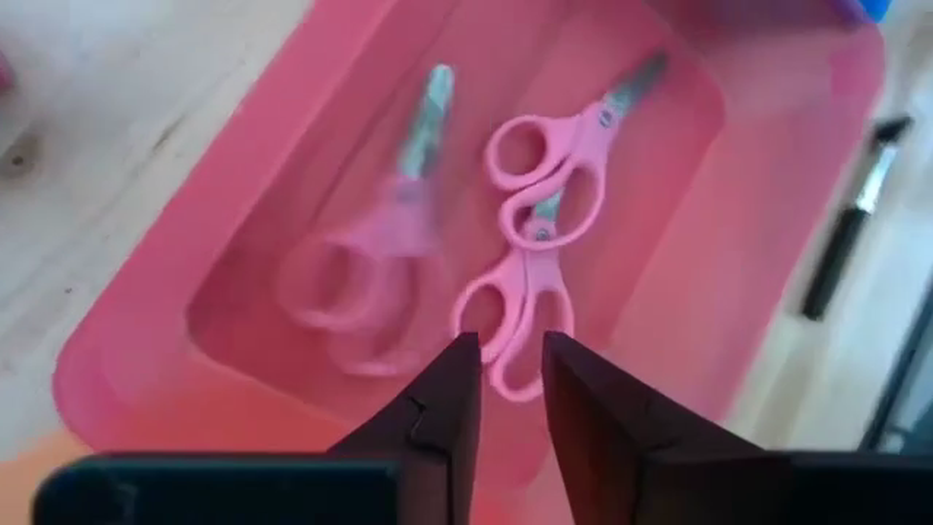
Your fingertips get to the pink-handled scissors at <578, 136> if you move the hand 4 centimetres to the right, 4 centimetres up and 11 centimetres forward.
